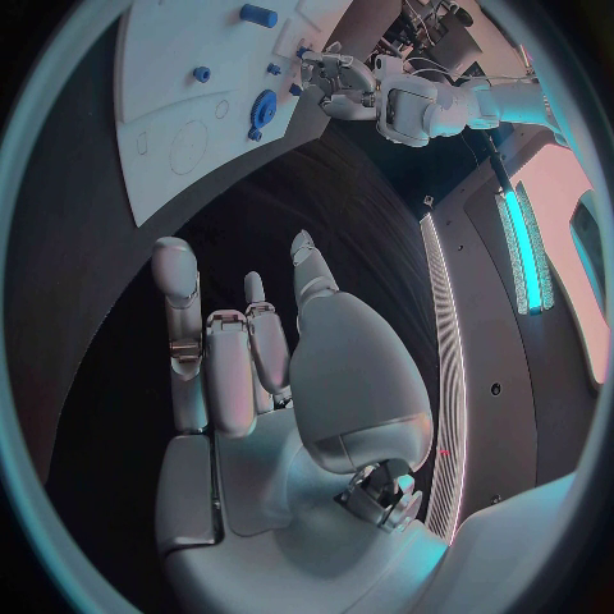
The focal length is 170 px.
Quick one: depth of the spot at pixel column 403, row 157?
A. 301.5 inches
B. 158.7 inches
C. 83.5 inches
C
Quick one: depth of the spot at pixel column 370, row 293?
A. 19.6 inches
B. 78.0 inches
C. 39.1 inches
C
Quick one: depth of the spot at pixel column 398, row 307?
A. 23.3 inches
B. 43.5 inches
B
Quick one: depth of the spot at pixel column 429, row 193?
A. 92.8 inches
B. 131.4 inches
A
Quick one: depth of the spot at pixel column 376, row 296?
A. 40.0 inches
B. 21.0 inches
A
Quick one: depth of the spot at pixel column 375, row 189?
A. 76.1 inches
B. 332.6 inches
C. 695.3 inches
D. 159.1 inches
A
